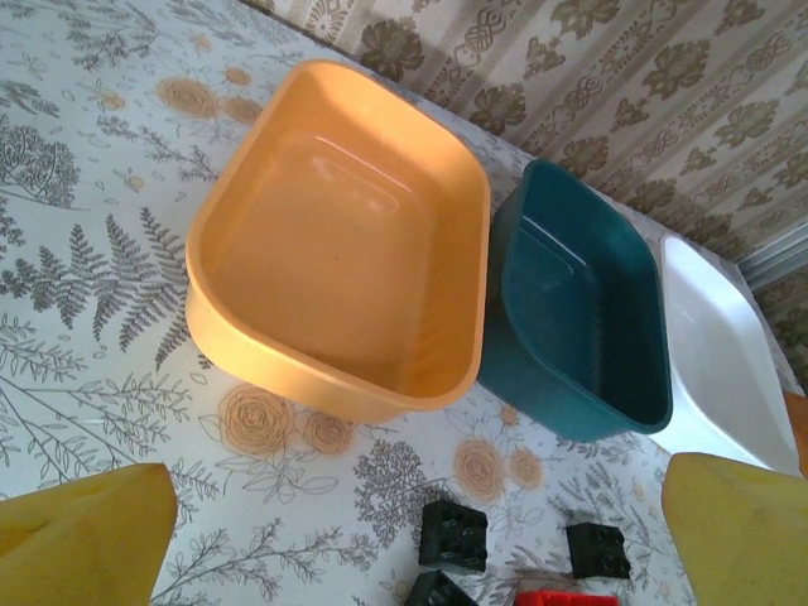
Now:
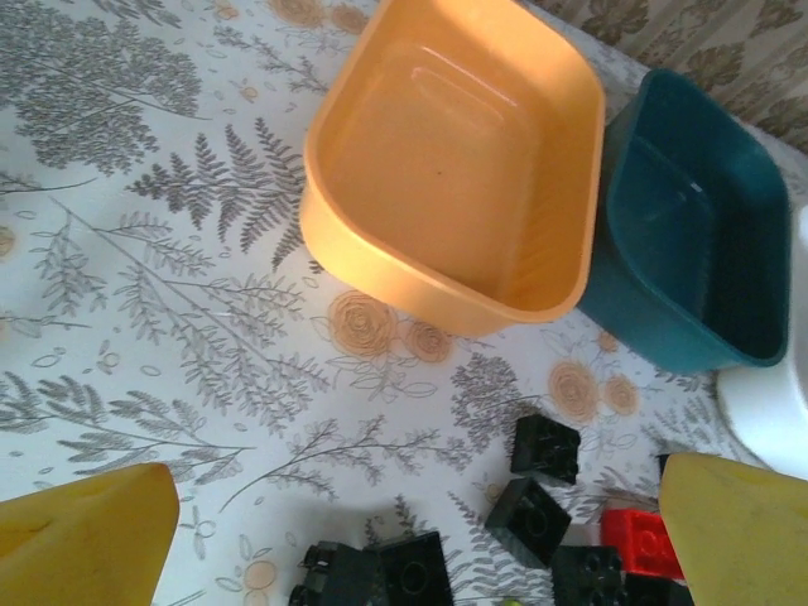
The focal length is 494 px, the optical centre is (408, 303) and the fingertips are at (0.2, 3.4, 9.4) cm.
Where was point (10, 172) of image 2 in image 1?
out of view
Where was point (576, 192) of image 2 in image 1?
[468, 274]
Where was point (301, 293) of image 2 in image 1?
[187, 391]
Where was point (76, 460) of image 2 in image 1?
out of view
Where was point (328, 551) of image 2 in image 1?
out of view
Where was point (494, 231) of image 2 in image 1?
[393, 314]
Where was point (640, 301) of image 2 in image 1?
[535, 375]
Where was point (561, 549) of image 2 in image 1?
out of view
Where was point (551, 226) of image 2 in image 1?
[446, 307]
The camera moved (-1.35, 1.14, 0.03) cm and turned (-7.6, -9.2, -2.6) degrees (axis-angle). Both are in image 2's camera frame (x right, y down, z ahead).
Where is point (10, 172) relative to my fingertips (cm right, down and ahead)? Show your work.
In image 1: out of view, so can't triangulate
Estimated depth: about 22.6 cm
Right of the camera: about -18.5 cm
Down from the camera: about -6.1 cm
Offset = (right, down, depth) - fingertips = (-18.5, -6.1, 22.6) - (0.2, 3.4, 9.4) = (-18.7, -9.5, 13.2) cm
Between the fingers? no
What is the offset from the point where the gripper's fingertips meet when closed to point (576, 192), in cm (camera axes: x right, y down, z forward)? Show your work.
In image 1: (468, 274)
Lens distortion: small, but the parallax is too slight for a reliable depth
Estimated depth: about 30.9 cm
Right of the camera = (x - centre x) * depth / focal length = (576 - 408) * 30.9 / 494 = 10.5 cm
Down from the camera = (y - centre y) * depth / focal length = (192 - 303) * 30.9 / 494 = -6.9 cm
Offset = (right, down, depth) - fingertips = (10.5, -6.9, 30.9) - (0.2, 3.4, 9.4) = (10.3, -10.3, 21.5) cm
Between the fingers? no
